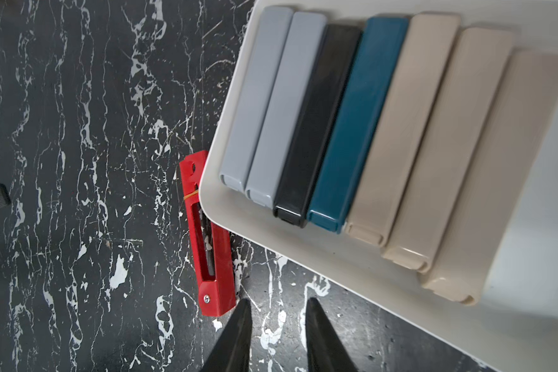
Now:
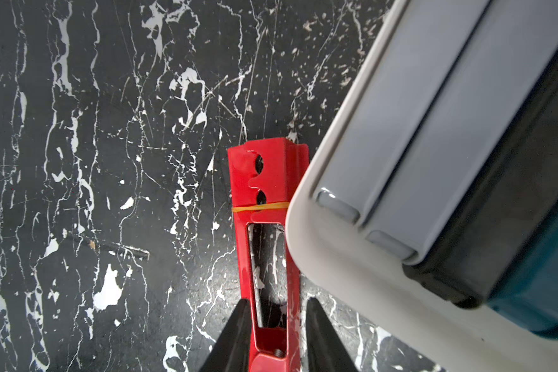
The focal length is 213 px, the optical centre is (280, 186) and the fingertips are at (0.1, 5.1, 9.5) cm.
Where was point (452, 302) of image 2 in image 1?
[297, 225]
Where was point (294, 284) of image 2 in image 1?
[219, 236]
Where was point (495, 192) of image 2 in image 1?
[295, 156]
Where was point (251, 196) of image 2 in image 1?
[191, 187]
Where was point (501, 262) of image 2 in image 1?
[302, 192]
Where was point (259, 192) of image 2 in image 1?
[196, 185]
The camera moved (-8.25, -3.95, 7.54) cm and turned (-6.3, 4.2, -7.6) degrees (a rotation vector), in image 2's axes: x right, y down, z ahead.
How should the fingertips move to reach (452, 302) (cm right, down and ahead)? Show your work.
In image 1: (297, 225)
Lens distortion: small
Without the rotation = (297, 225) rotated by (6.3, -4.2, 7.6) degrees = (278, 202)
Shift in x = 278 - 452 = -174 px
Pixels from centre = 278 - 280 = -2 px
Depth = (focal length * move right - pixels from centre * move ahead) / shift = (213 * (-8.25) - (-2) * 7.54) / (-174) = (-1757.25 - (-15.08)) / (-174) = -1742.17 / (-174) = 10.0 cm
Right of the camera: about 8.1 cm
Down from the camera: about 5.1 cm
Offset = (right, down, depth) - fingertips = (8.1, 5.1, 10.0) - (0.1, 5.1, 9.5) = (8.0, 0.0, 0.5) cm
Between the fingers? no
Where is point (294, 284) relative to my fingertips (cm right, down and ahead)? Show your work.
In image 1: (219, 236)
Lens distortion: small
Without the rotation = (219, 236) rotated by (6.3, -4.2, 7.6) degrees = (198, 203)
Shift in x = 198 - 294 = -96 px
Pixels from centre = 198 - 280 = -82 px
Depth = (focal length * move right - pixels from centre * move ahead) / shift = (213 * (-8.25) - (-82) * 7.54) / (-96) = (-1757.25 - (-618.28)) / (-96) = -1138.97 / (-96) = 11.9 cm
Right of the camera: about 0.8 cm
Down from the camera: about 5.1 cm
Offset = (right, down, depth) - fingertips = (0.8, 5.1, 11.9) - (0.1, 5.1, 9.5) = (0.7, 0.0, 2.4) cm
Between the fingers? no
